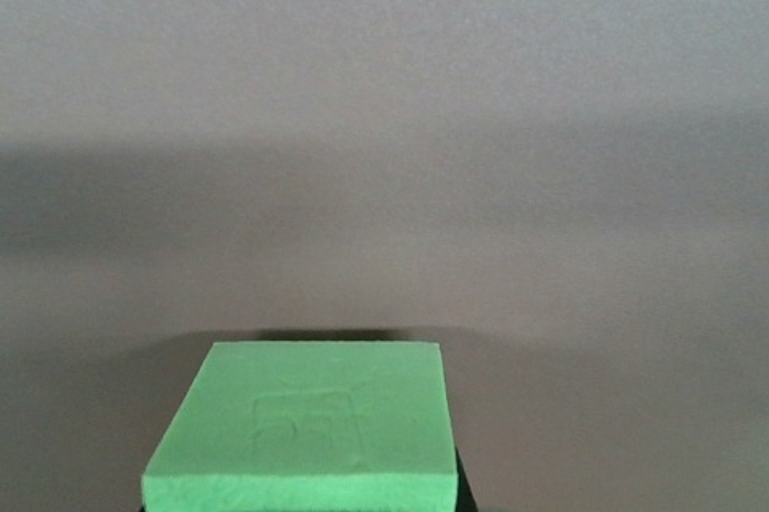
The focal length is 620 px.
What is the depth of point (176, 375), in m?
0.185
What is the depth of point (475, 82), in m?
0.161
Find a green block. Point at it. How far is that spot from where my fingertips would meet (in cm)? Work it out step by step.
Where the fingertips would meet: pixel (319, 471), depth: about 16.4 cm
Green block: pixel (301, 474), depth: about 11.0 cm
Ahead = object depth - fingertip depth = 11.0 - 16.4 = -5.4 cm
Right of the fingertips: about 0.0 cm
Down from the fingertips: about -1.9 cm
Total distance = sqrt(ahead^2 + right^2 + down^2) = sqrt((-5.4)^2 + 0.0^2 + (-1.9)^2) = 5.7 cm
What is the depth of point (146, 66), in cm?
15.9
